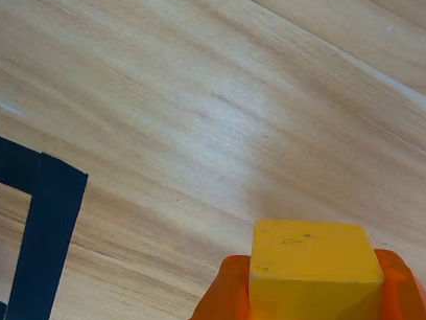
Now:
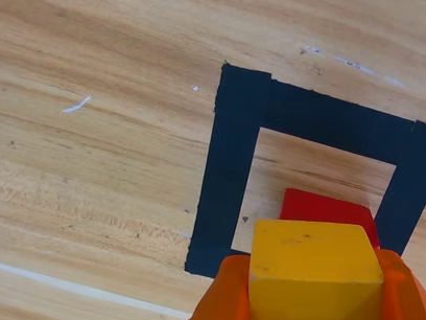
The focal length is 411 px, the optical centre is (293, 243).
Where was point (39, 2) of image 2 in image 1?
out of view
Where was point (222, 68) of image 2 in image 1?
out of view
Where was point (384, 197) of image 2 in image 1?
[27, 225]
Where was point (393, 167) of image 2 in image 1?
[28, 197]
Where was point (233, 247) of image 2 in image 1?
out of view
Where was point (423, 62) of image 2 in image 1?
[36, 94]
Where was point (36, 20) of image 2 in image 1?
out of view
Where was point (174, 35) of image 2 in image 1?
out of view
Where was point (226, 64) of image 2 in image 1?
out of view
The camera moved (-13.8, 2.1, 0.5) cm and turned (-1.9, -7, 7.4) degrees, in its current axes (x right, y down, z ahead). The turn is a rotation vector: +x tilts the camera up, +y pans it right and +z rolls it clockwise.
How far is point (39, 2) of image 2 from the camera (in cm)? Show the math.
In image 1: out of view, so can't triangulate
Depth by eye ≈ 15.8 cm
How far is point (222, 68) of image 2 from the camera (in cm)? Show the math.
In image 1: out of view, so can't triangulate
Depth by eye ≈ 16.6 cm
